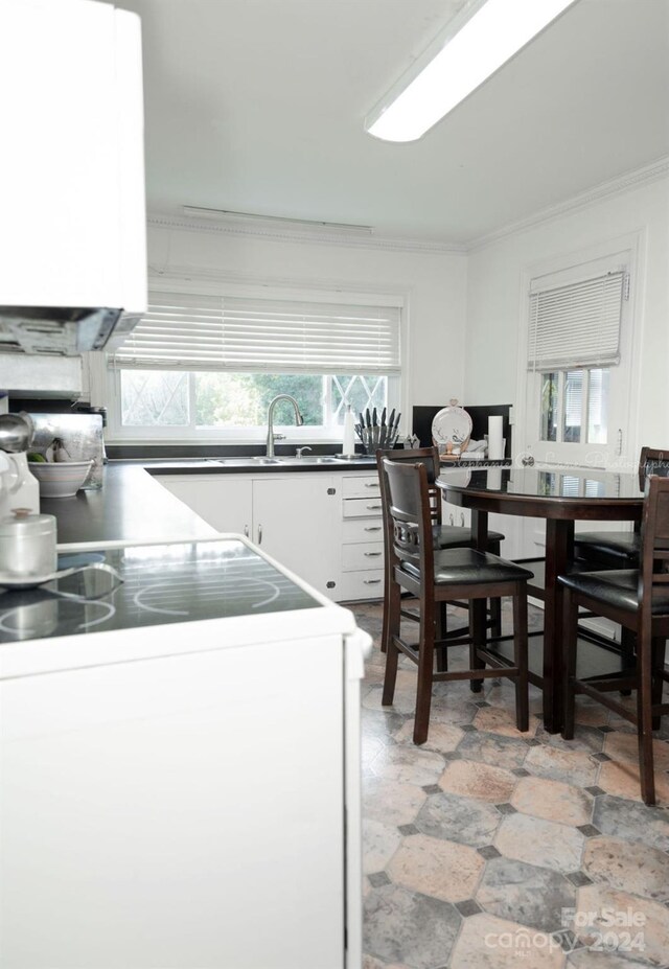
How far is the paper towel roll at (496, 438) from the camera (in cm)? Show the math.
Opposite edges: (496, 415), (496, 460)
Actual size ≈ 30.4 cm
Size in the image = 460 - 415 = 45 px
Focal length ≈ 650 px
Depth = focal length · actual size / size in the image = 650 · 30.4 / 45 = 439.1 cm
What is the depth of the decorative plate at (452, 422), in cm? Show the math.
Opposite edges: (453, 399), (453, 453)
Actual size ≈ 39.5 cm
Size in the image = 453 - 399 = 54 px
Depth = focal length · actual size / size in the image = 650 · 39.5 / 54 = 475.5 cm
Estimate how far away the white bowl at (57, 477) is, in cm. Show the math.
Opposite edges: (30, 471), (91, 469)
Actual size ≈ 23.2 cm
Size in the image = √((91 - 30)² + (471 - 469)²) = 61 px
Depth = focal length · actual size / size in the image = 650 · 23.2 / 61 = 247.2 cm
